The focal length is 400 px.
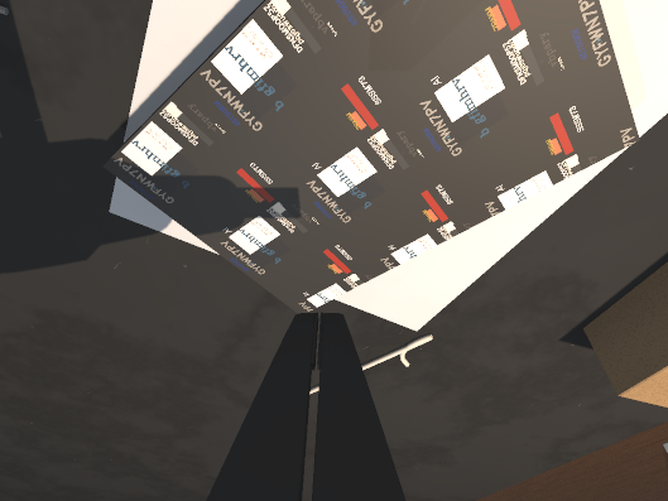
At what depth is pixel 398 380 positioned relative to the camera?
375 millimetres

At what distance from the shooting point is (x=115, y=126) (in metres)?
0.218

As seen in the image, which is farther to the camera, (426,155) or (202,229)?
(202,229)

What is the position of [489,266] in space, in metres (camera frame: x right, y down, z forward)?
(0.108, 0.012, 0.272)

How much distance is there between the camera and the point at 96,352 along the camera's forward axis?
1.179 feet

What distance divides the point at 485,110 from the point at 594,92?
4.6 cm

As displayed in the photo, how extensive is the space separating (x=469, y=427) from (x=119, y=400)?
374mm

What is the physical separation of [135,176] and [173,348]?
191mm

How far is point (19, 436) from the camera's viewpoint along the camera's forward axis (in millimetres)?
481

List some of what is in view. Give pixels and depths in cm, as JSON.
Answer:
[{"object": "book", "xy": [387, 102], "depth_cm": 17.9}]

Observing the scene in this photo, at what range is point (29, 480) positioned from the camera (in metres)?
0.582

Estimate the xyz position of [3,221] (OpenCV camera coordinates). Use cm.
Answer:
(-20.8, -1.8, 26.4)

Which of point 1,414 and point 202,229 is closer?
point 202,229

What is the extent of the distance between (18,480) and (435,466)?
1.935 ft

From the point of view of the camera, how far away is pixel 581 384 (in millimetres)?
369

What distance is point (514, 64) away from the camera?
16.6 cm

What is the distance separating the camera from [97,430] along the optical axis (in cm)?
46.6

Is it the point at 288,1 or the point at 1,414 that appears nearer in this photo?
the point at 288,1
